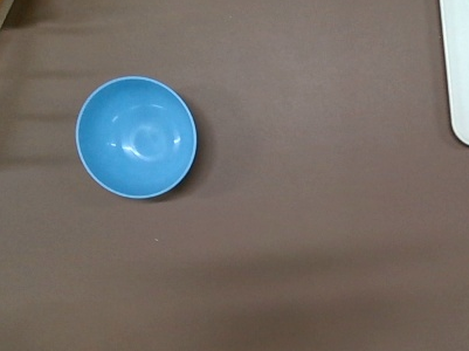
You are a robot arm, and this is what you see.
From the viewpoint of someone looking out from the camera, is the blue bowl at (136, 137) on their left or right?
left
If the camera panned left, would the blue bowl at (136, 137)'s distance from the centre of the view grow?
no
